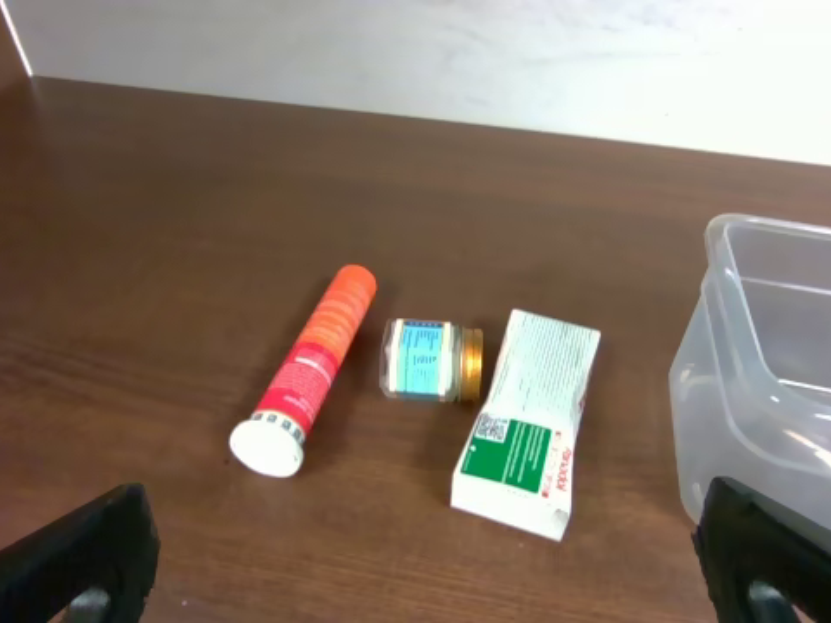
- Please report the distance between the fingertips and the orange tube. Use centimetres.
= 20.0
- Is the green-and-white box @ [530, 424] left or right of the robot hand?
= right
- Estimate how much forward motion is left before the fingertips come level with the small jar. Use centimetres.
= 17.3
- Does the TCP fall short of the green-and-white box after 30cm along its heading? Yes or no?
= No
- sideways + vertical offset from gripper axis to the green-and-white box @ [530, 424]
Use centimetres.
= 4.5 to the right, then 8.8 down
